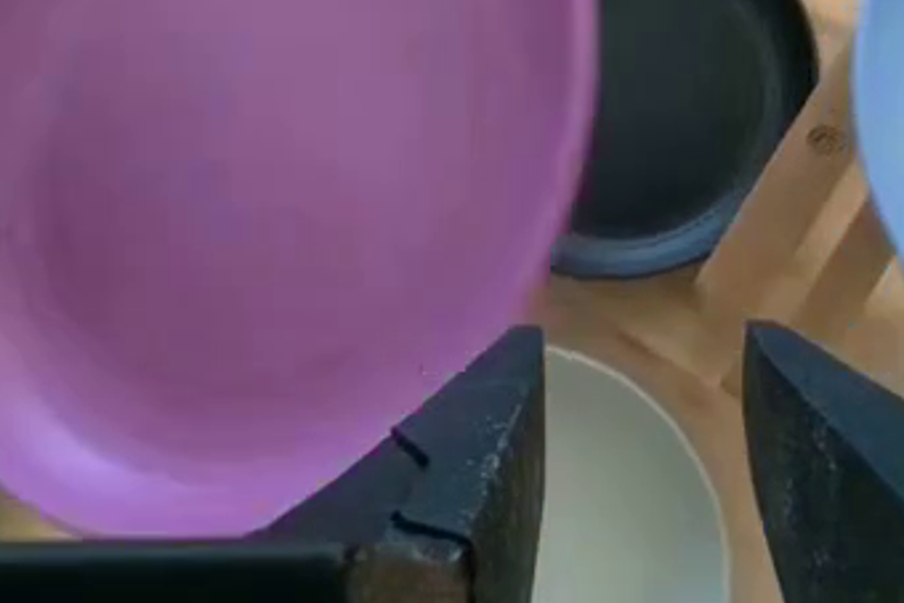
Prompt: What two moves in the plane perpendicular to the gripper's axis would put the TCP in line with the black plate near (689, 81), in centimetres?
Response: Go 5.1 centimetres to the right and 3.4 centimetres down.

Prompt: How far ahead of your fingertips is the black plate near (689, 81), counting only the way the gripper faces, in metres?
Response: 0.334 metres ahead.

